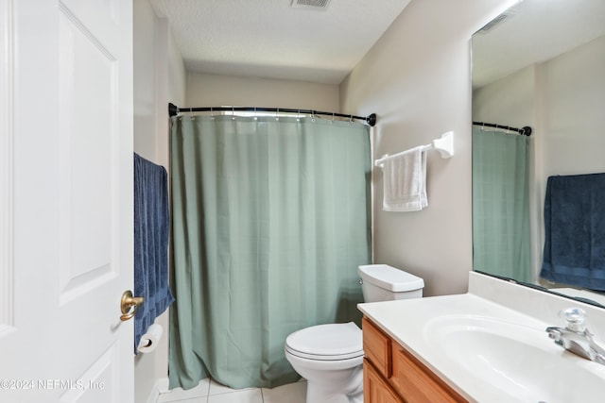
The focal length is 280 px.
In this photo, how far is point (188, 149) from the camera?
185 cm

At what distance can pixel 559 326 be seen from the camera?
882mm

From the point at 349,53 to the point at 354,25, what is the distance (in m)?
0.33

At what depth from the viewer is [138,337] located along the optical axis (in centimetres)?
123

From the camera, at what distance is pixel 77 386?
60 cm

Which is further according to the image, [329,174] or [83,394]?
[329,174]

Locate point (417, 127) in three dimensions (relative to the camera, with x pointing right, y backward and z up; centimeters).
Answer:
(67, -160, 43)

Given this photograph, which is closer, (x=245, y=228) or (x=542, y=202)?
(x=542, y=202)

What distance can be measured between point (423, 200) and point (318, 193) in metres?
0.77

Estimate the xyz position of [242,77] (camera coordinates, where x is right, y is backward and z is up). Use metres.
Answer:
(-0.56, -2.57, 1.16)

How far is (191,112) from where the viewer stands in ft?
6.61

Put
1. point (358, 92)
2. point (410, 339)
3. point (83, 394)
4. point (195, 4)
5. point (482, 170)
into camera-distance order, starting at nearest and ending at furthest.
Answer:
point (83, 394)
point (410, 339)
point (482, 170)
point (195, 4)
point (358, 92)

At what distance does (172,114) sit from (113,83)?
1.14 meters

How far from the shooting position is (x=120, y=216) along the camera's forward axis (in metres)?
0.80

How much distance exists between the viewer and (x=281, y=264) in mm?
1941

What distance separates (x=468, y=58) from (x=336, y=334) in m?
1.60

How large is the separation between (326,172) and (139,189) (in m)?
1.21

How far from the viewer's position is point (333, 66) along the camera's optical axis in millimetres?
2395

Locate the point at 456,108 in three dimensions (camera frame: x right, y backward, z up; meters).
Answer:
(0.74, -1.32, 0.45)

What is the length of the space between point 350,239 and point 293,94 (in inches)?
60.0

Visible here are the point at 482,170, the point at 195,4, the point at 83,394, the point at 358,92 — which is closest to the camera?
the point at 83,394

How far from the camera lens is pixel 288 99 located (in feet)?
8.72

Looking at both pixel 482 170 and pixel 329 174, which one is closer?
pixel 482 170
